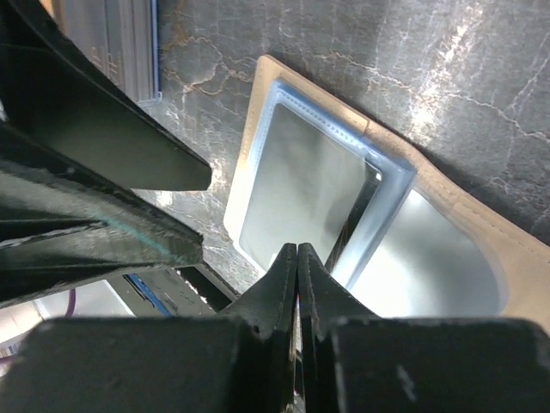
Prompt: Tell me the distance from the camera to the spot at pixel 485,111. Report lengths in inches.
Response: 4.2 inches

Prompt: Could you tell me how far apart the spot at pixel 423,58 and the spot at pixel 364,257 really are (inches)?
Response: 3.0 inches

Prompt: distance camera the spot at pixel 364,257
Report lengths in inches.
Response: 5.9 inches

